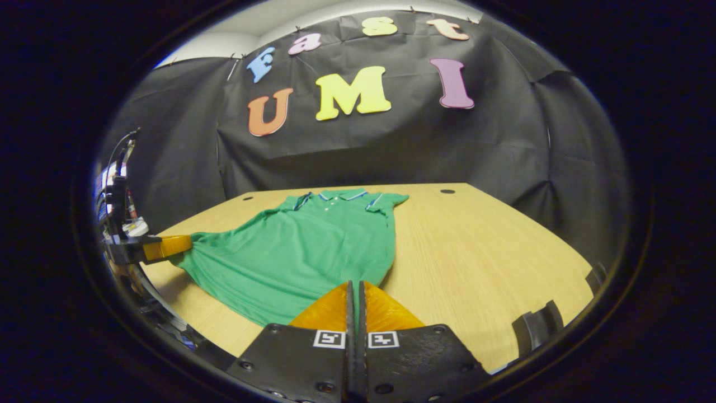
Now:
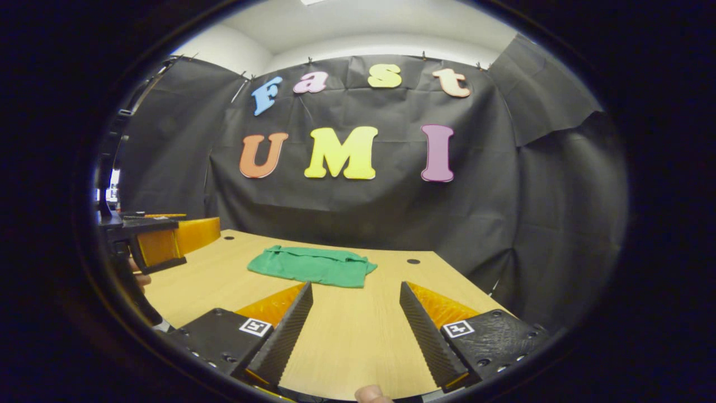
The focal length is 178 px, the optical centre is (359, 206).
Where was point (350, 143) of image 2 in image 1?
[358, 82]
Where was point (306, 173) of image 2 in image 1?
[318, 117]
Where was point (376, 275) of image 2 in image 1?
[409, 204]
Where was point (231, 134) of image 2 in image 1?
[235, 104]
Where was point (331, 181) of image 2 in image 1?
[346, 119]
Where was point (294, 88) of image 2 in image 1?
[289, 51]
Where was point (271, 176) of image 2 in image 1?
[282, 129]
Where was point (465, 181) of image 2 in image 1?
[486, 109]
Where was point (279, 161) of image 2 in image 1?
[289, 113]
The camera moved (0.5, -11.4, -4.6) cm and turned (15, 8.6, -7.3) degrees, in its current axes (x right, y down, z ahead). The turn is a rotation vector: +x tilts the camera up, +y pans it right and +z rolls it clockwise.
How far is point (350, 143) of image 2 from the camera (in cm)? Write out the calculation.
Same point in image 1: (358, 82)
Lens distortion: too large to triangulate
Depth by eye: about 82.1 cm
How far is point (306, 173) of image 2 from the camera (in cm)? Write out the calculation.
Same point in image 1: (318, 117)
Lens distortion: too large to triangulate
Depth by eye: about 84.1 cm
